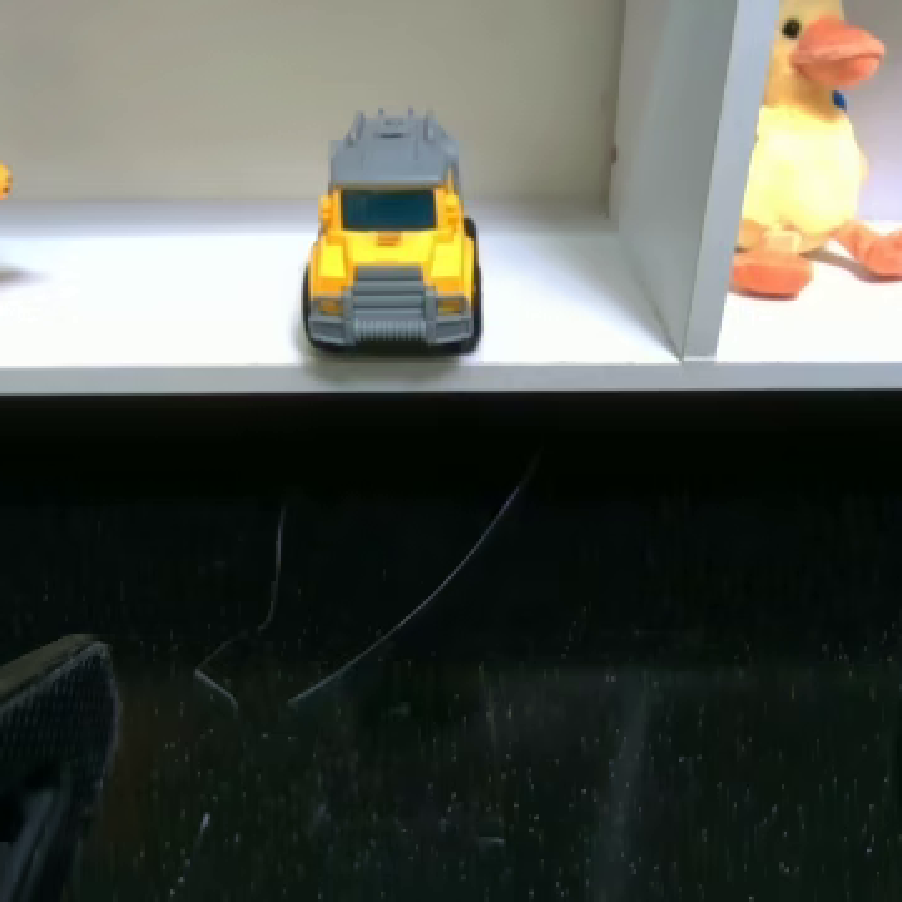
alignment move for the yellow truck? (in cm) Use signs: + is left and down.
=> (+3.5, -0.3)
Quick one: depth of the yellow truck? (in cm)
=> 26.7
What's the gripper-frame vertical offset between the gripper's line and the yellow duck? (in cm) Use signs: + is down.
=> -3.1
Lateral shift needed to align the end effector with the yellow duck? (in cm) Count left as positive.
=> -12.7
